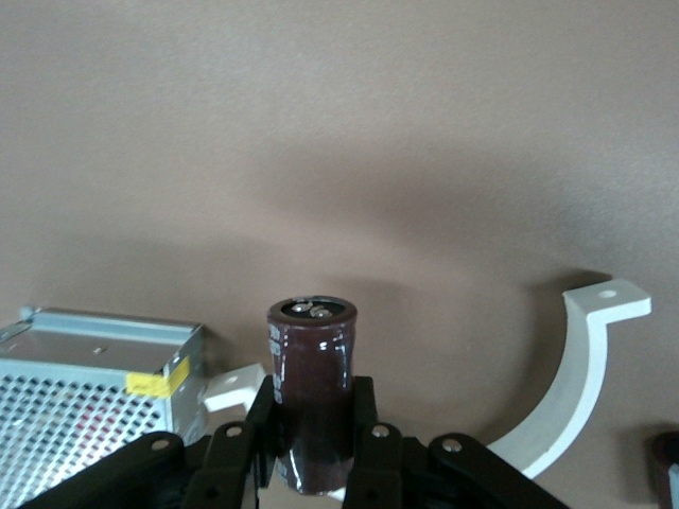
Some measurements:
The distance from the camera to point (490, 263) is 0.19m.
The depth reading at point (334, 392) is 0.13m.
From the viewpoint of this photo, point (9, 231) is 0.20m away.
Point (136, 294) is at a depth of 0.20m.
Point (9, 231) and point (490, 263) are 0.23m apart.
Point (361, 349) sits 0.20m from the camera.
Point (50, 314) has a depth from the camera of 0.21m.
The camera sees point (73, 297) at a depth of 0.21m.
